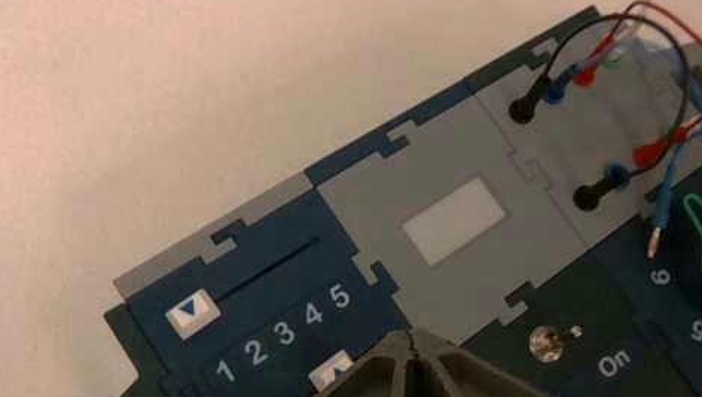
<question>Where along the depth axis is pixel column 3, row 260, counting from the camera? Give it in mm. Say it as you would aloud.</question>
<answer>Three hundred sixty millimetres.</answer>
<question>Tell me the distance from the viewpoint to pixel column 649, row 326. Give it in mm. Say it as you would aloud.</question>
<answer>Three hundred eleven millimetres.</answer>
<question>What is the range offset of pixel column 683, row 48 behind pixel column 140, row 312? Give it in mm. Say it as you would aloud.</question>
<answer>Ninety-seven millimetres.</answer>
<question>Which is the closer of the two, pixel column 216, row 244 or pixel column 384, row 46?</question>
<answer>Pixel column 216, row 244.</answer>
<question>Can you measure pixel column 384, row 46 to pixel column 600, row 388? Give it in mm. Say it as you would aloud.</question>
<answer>Two hundred fifty-nine millimetres.</answer>
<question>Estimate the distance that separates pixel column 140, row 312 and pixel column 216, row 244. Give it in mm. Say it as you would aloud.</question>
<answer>Forty-four millimetres.</answer>
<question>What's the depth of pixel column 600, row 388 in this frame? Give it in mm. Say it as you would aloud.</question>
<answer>Two hundred ninety-six millimetres.</answer>
